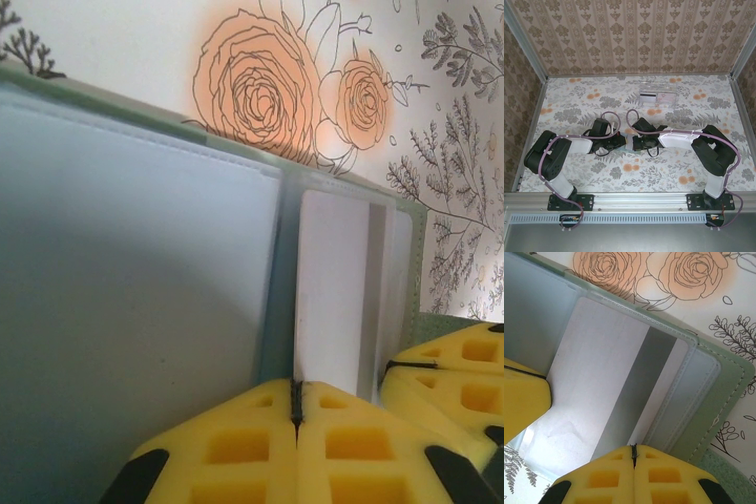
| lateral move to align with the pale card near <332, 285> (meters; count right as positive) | 0.010 |
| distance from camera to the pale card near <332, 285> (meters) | 0.106 |
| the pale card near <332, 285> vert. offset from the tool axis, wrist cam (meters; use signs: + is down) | -0.018 |
